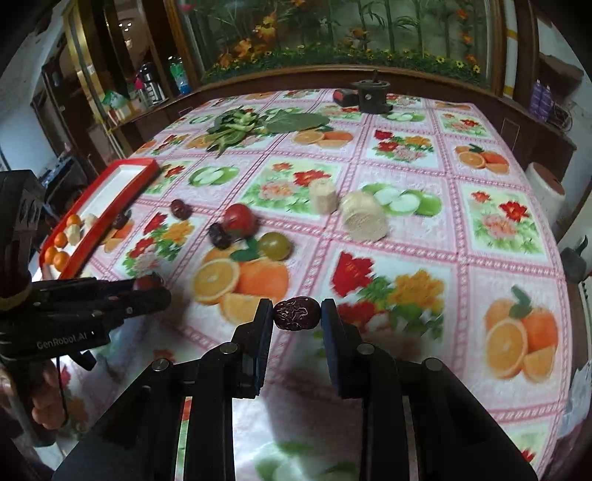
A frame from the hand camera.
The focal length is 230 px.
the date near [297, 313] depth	11.2 cm
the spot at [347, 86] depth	92.3 cm
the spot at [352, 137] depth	29.9 cm
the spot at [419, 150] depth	25.7 cm
